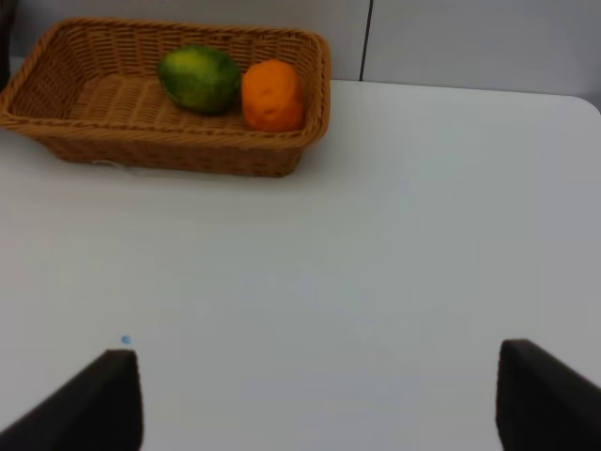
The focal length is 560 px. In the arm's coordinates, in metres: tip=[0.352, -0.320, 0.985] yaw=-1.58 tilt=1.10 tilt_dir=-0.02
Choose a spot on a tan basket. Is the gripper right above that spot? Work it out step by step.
Tan basket: at (159, 151)
Spot straight below the gripper: below the image
Offset right in the image ≈ -0.128 m
Offset up in the image ≈ 0.339 m
Image right, in the arm's axes = (cos(yaw), sin(yaw)) = (cos(-1.58), sin(-1.58)) = (-0.009, -1.000)
Image up, in the arm's axes = (-sin(yaw), cos(yaw)) = (1.000, -0.009)
Move = offset right × image right + offset up × image up = -0.128 × (-0.009, -1.000) + 0.339 × (1.000, -0.009) = (0.340, 0.125) m
Goal = tip + move = (0.352, -0.320) + (0.340, 0.125) = (0.692, -0.195) m
Distance to move = √(0.340² + 0.125²) = 0.362 m
Lined up (within 0.02 m)? 0.362 ≥ 0.02, so no
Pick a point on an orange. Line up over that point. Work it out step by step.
Orange: at (273, 96)
Spot straight below the gripper: below the image
Offset right in the image ≈ -0.023 m
Offset up in the image ≈ 0.378 m
Image right, in the arm's axes = (cos(yaw), sin(yaw)) = (cos(-1.58), sin(-1.58)) = (-0.009, -1.000)
Image up, in the arm's axes = (-sin(yaw), cos(yaw)) = (1.000, -0.009)
Move = offset right × image right + offset up × image up = -0.023 × (-0.009, -1.000) + 0.378 × (1.000, -0.009) = (0.378, 0.020) m
Goal = tip + move = (0.352, -0.320) + (0.378, 0.020) = (0.730, -0.300) m
Distance to move = √(0.378² + 0.020²) = 0.379 m
Lined up to begin with (within 0.02 m)? 0.379 ≥ 0.02, so no
